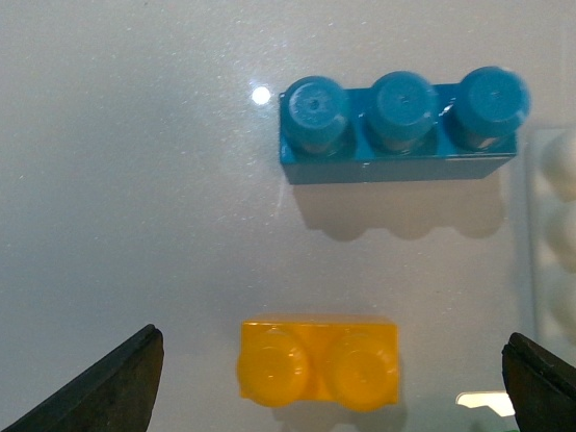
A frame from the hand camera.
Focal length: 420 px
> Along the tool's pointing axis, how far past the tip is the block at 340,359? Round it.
Approximately 3 centimetres.
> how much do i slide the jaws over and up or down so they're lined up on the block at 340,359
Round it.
1 centimetre right, then 3 centimetres down.
